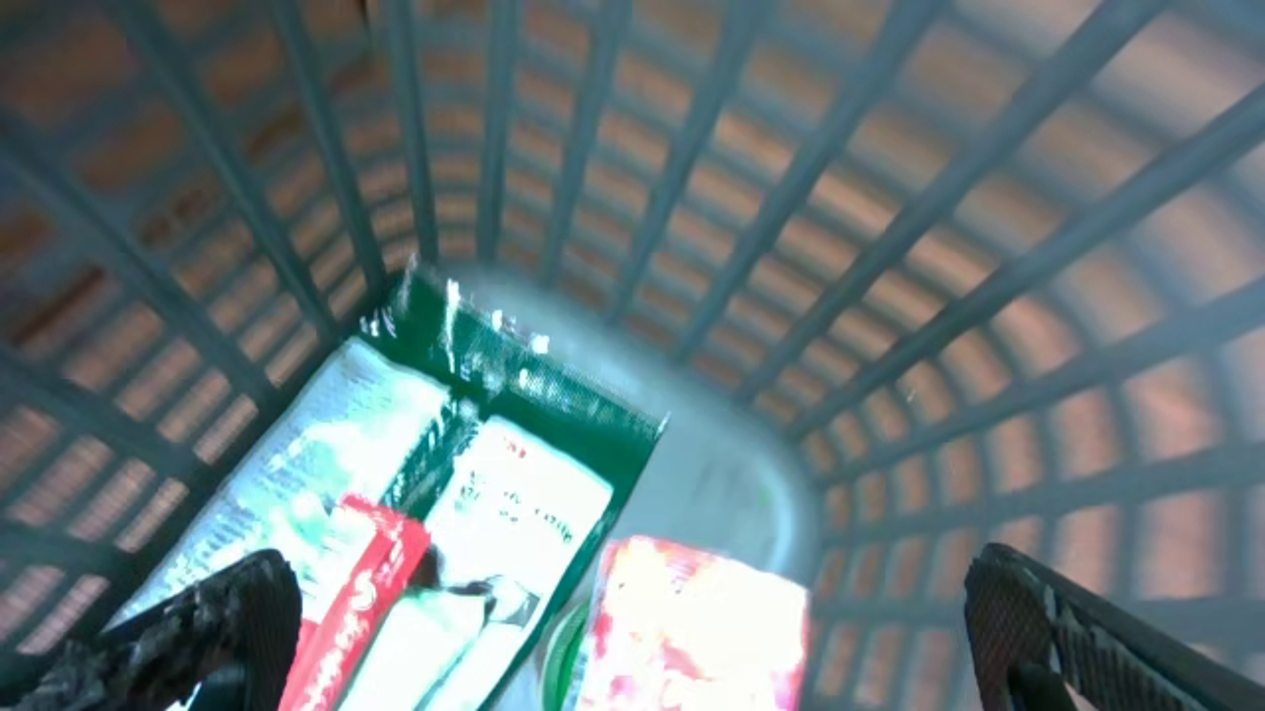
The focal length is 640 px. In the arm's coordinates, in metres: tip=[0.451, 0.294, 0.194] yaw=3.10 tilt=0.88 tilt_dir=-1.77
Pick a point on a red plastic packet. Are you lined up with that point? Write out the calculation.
Red plastic packet: at (348, 599)
Where the gripper would land if lowered vertically: (549, 616)
Gap right in the picture ≈ -0.066 m
Gap up in the picture ≈ 0.003 m
Picture right, in the arm's axes = (cos(yaw), sin(yaw)) = (cos(3.10), sin(3.10)) = (-0.999, 0.042)
Picture up, in the arm's axes = (-sin(yaw), cos(yaw)) = (-0.042, -0.999)
Move = gap right × picture right + gap up × picture up = -0.066 × (-0.999, 0.042) + 0.003 × (-0.042, -0.999) = (0.066, -0.006) m
New position = tip + move = (0.451, 0.294) + (0.066, -0.006) = (0.517, 0.288) m
Distance to move = √(0.066² + (-0.006)²) = 0.066 m
Lined up (within 0.02 m)? 0.066 ≥ 0.02, so no
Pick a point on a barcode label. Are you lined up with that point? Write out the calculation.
Barcode label: at (348, 534)
Where the gripper would land if lowered vertically: (549, 616)
Gap right in the picture ≈ -0.069 m
Gap up in the picture ≈ 0.023 m
Picture right, in the arm's axes = (cos(yaw), sin(yaw)) = (cos(3.10), sin(3.10)) = (-0.999, 0.042)
Picture up, in the arm's axes = (-sin(yaw), cos(yaw)) = (-0.042, -0.999)
Move = gap right × picture right + gap up × picture up = -0.069 × (-0.999, 0.042) + 0.023 × (-0.042, -0.999) = (0.068, -0.026) m
New position = tip + move = (0.451, 0.294) + (0.068, -0.026) = (0.519, 0.268) m
Distance to move = √(0.068² + (-0.026)²) = 0.073 m
Lined up (within 0.02 m)? 0.073 ≥ 0.02, so no
